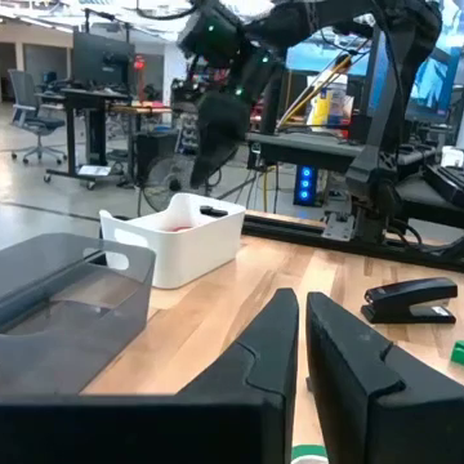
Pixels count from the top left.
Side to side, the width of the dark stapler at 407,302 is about 2.1 in.
